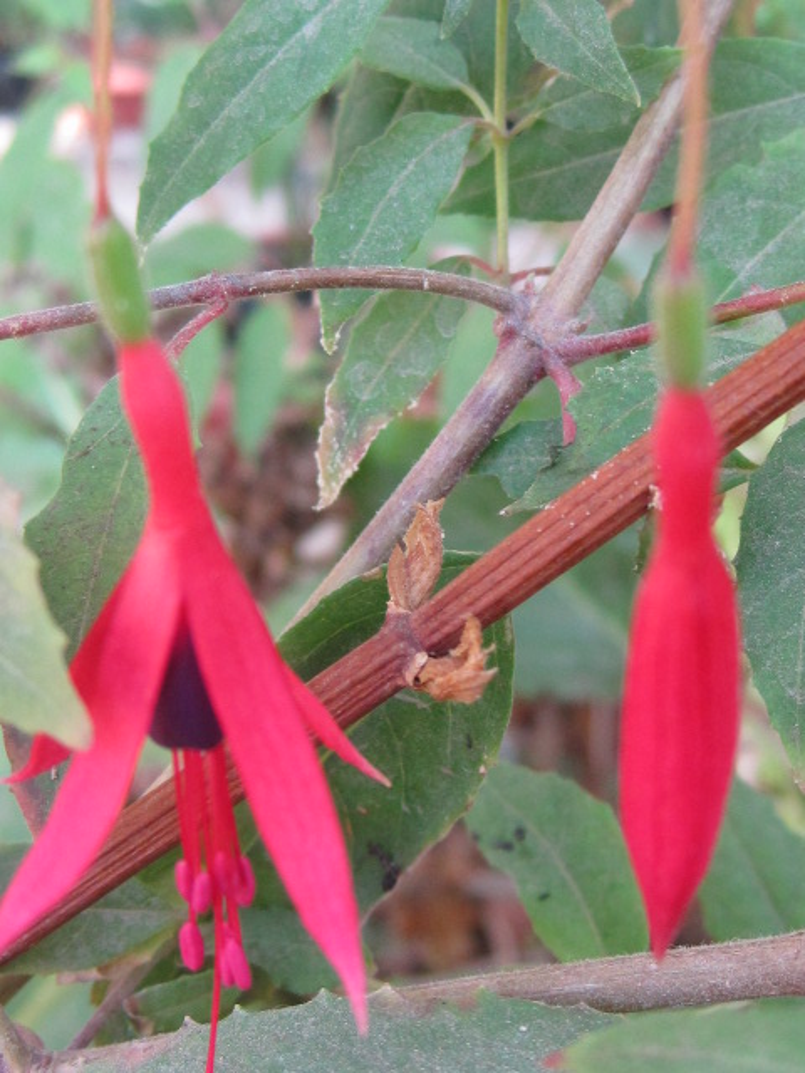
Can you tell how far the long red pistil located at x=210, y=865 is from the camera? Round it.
14 centimeters
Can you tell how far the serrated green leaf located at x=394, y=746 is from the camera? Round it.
17 centimeters
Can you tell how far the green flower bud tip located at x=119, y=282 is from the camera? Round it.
12 centimeters
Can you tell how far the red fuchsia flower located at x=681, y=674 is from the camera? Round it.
11 centimeters
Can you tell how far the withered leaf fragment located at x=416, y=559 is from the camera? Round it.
15 centimeters
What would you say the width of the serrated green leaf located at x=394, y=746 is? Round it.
2 centimeters
